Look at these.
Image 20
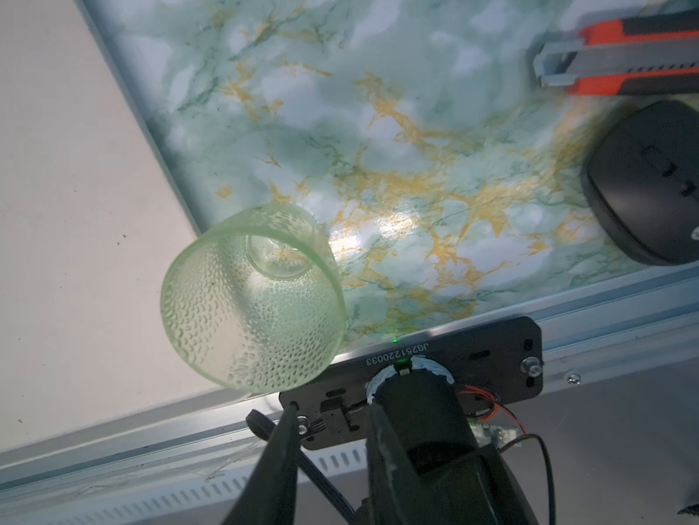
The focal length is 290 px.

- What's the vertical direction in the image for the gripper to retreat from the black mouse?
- Down
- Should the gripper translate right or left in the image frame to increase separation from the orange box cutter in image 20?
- Left
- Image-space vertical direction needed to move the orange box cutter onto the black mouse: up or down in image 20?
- Down
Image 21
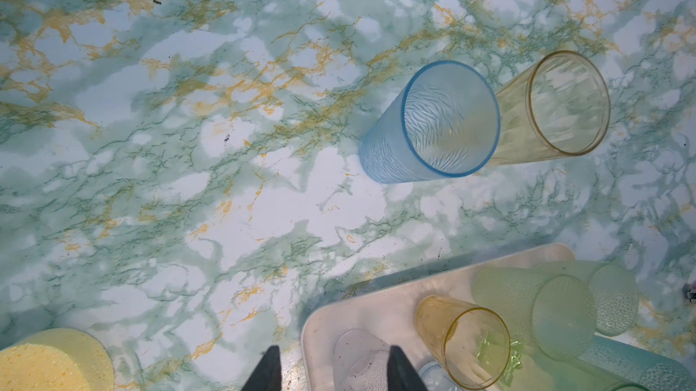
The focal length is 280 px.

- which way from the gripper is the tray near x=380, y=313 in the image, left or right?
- Right
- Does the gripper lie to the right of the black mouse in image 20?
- No
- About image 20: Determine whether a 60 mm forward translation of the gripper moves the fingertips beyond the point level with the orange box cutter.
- No
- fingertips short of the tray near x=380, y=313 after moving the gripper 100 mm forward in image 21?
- Yes
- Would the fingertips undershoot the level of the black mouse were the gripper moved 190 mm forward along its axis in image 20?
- No
